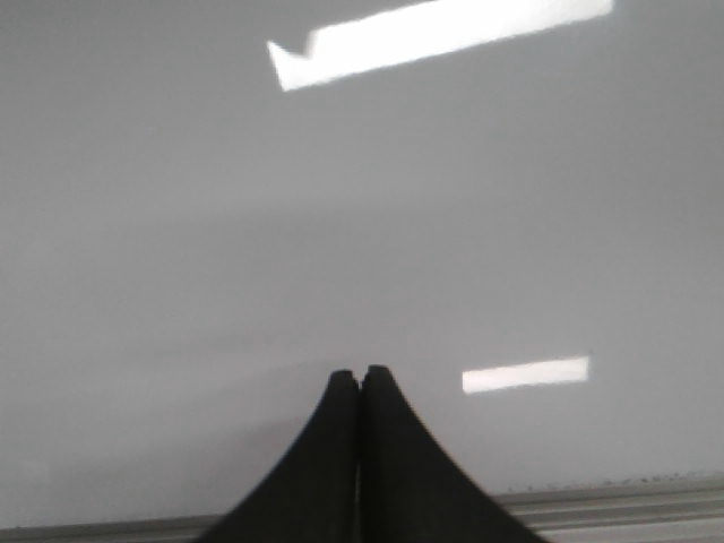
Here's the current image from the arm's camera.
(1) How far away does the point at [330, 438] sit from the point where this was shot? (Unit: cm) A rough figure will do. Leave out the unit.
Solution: 9
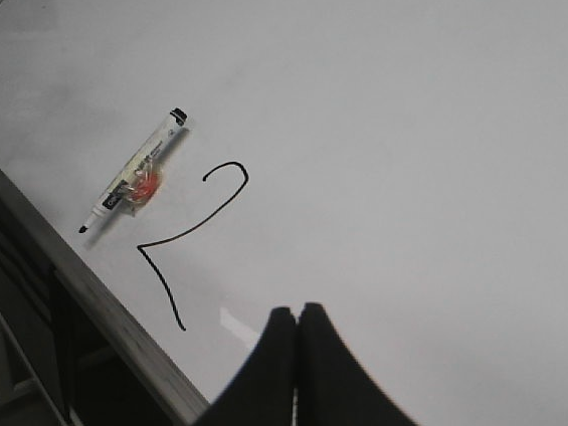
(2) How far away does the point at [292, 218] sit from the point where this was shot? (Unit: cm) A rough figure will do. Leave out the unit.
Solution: 36
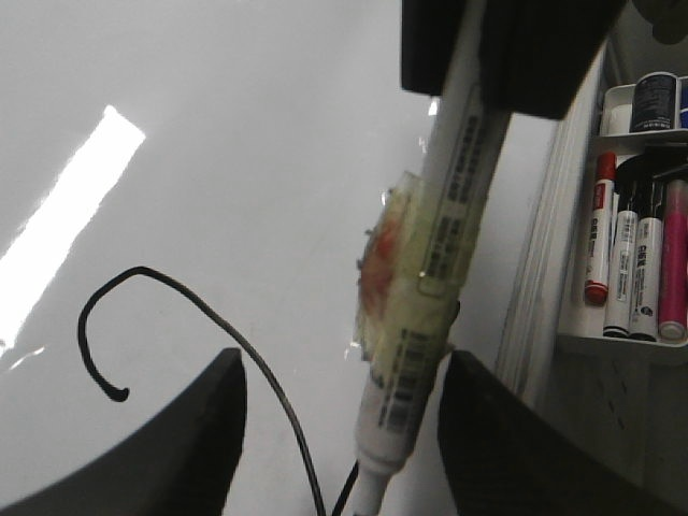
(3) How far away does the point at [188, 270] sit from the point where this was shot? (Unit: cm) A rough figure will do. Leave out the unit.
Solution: 20
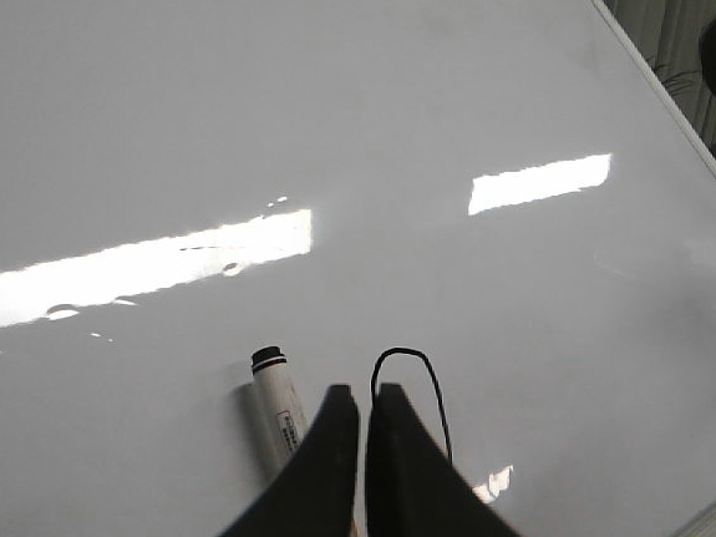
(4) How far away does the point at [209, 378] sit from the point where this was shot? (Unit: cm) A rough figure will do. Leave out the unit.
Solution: 27
